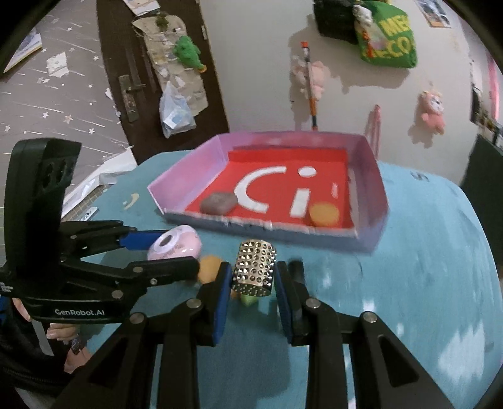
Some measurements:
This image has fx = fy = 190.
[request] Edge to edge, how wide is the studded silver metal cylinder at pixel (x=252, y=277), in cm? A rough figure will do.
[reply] About 2cm
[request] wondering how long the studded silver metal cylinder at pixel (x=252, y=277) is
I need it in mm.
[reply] About 36mm
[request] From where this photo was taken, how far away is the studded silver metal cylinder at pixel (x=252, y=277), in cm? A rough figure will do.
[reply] About 11cm
